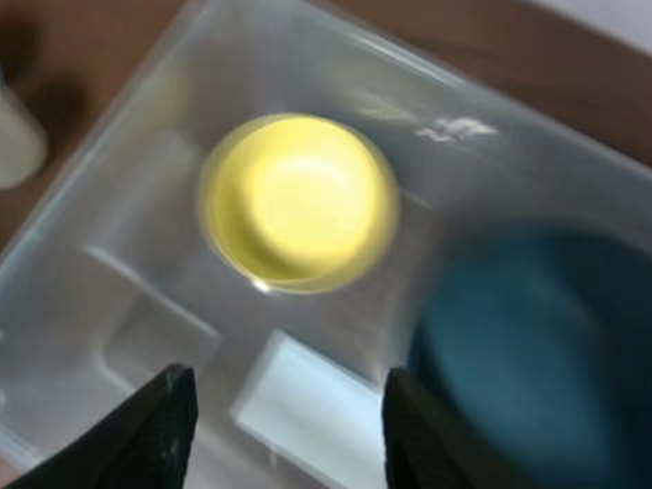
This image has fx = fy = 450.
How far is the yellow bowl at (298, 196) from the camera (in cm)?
31.2
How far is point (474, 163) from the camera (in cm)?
27.7
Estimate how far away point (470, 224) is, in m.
0.333
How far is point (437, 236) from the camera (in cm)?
34.7
